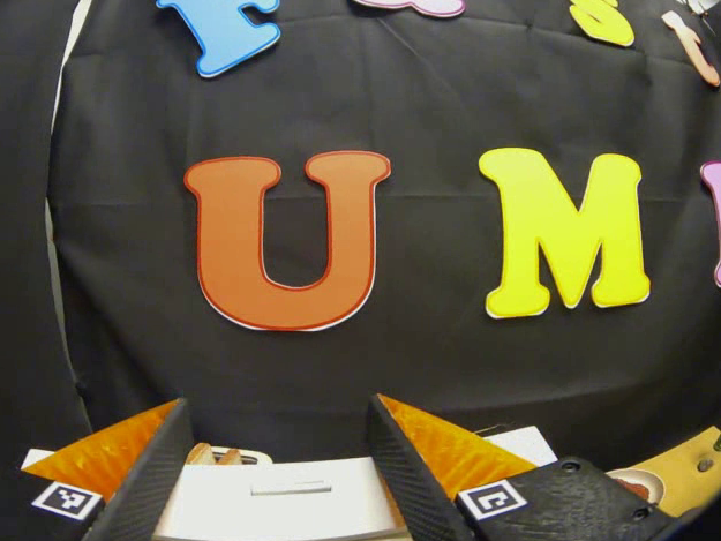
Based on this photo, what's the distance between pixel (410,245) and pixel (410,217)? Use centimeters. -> 4.7 cm
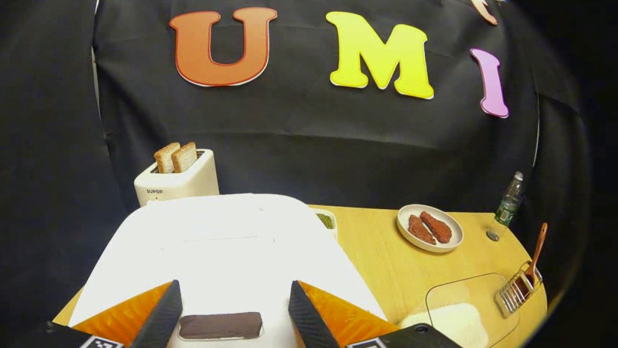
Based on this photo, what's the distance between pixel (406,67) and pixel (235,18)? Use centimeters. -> 52.3 cm
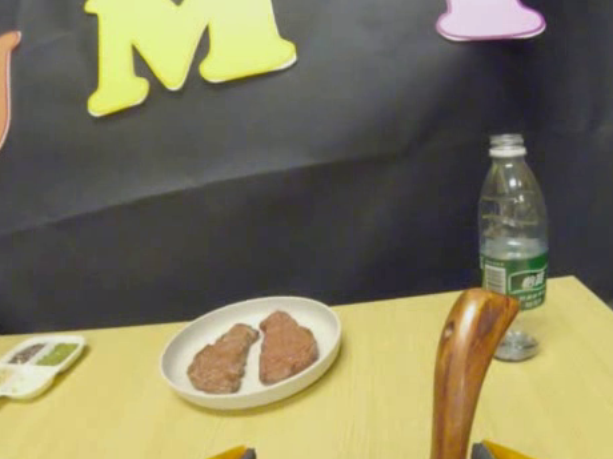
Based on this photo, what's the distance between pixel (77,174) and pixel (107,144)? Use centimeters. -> 7.7 cm
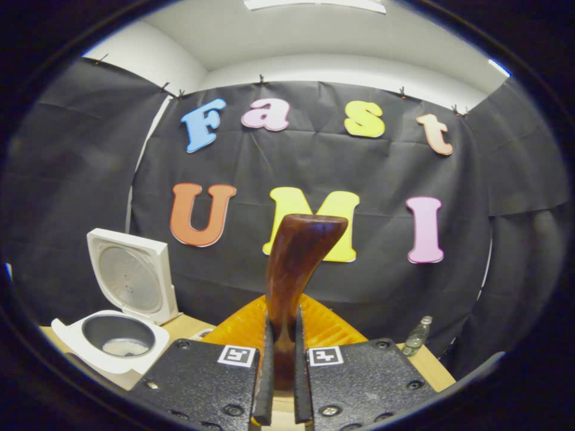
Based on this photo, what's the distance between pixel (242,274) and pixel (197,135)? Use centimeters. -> 75.6 cm
